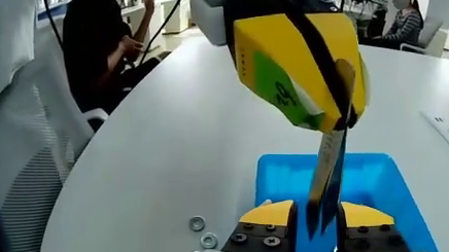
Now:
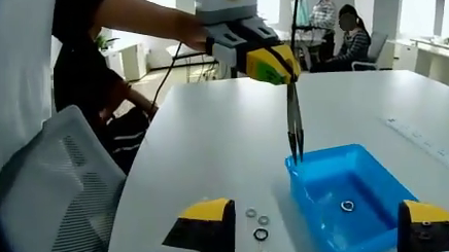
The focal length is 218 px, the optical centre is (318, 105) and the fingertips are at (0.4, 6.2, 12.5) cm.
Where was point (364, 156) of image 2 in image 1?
[390, 176]
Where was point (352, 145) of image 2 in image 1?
[378, 155]
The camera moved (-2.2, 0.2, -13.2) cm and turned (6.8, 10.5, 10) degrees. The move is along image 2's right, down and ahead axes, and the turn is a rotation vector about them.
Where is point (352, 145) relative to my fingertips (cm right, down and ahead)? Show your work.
In image 1: (378, 155)
Lens distortion: small
With the camera's turn undone = (378, 155) rotated by (-6.8, -10.5, -10) degrees = (348, 173)
Parallax in y = 173 - 145 = 28 px
Pixels from centre = 173 - 105 = 68 px
Depth = (focal length * move down - pixels from centre * move ahead) / parallax = (218 * 0.2 - 68 * (-13.2)) / 28 = (43.6 - (-897.6)) / 28 = 941.2 / 28 = 33.6 cm
Right of the camera: about 5.4 cm
Down from the camera: about 6.3 cm
Offset = (right, down, depth) - fingertips = (5.4, 6.3, 33.6) - (0.4, 6.2, 12.5) = (5.0, 0.1, 21.1) cm
Between the fingers? no
